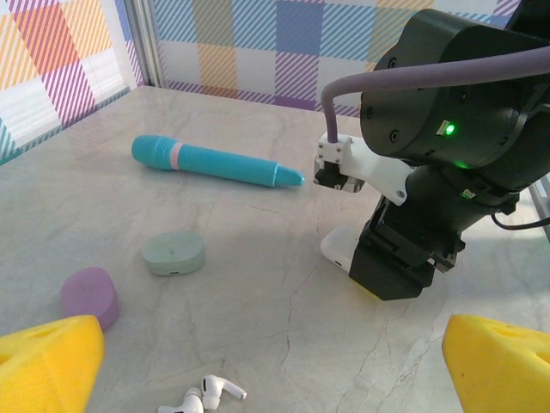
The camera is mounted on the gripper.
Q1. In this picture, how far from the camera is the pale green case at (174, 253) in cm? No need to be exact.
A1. 32

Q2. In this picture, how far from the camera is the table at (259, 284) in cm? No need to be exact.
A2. 32

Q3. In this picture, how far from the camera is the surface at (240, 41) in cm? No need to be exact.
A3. 67

